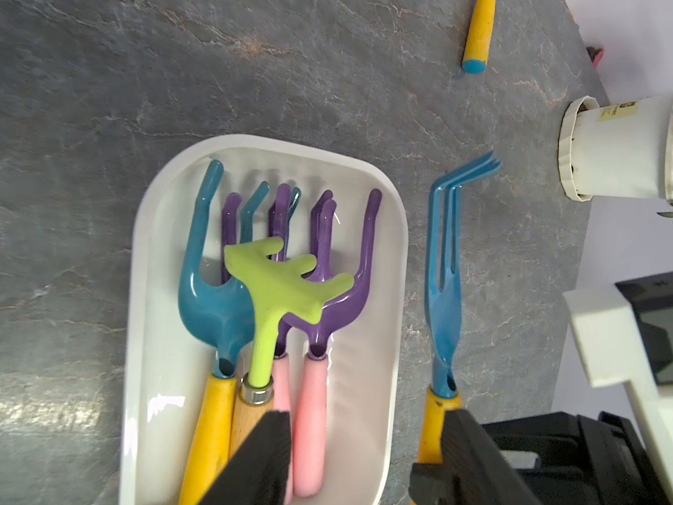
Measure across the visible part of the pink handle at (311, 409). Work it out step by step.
Real size ≈ 9.7 cm
Edge pixels: (305, 497), (315, 359)
Apparent size = √((315 - 305)² + (497 - 359)²) = 138 px
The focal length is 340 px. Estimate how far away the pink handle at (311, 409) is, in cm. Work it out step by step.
Depth = focal length · real size / apparent size = 340 · 9.7 / 138 = 23.9 cm
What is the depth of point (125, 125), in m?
0.187
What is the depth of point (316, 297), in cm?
17.6
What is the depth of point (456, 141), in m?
0.376
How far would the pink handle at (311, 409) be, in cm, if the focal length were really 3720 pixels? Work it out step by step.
Depth = focal length · real size / apparent size = 3720 · 9.7 / 138 = 261.5 cm
